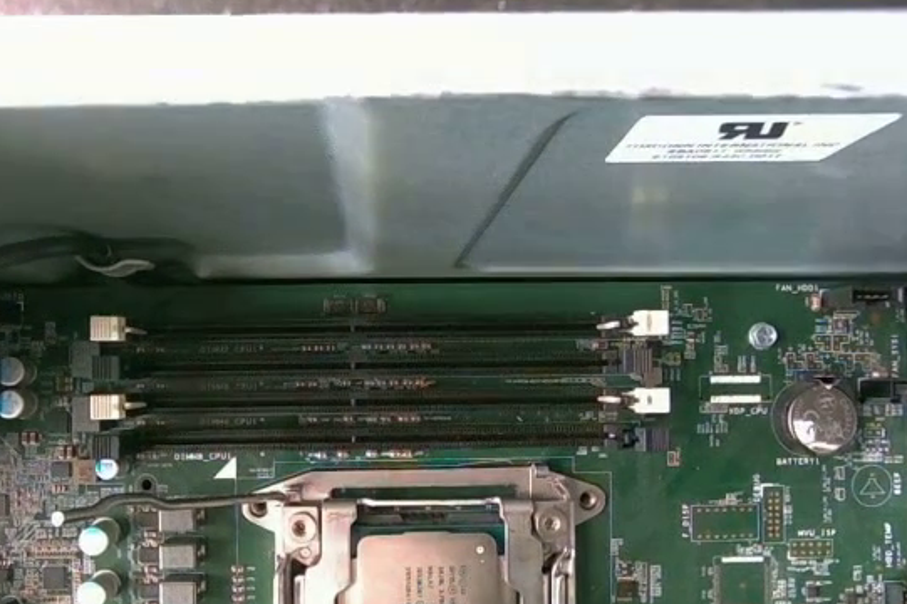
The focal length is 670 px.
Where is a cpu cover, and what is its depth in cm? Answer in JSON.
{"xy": [332, 588], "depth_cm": 18.1}
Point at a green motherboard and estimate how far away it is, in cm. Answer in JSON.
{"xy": [693, 534], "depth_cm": 19.1}
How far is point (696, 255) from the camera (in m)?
0.168
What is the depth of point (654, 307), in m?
0.192
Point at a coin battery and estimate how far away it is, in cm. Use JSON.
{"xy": [825, 416], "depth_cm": 18.6}
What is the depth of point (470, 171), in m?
0.097
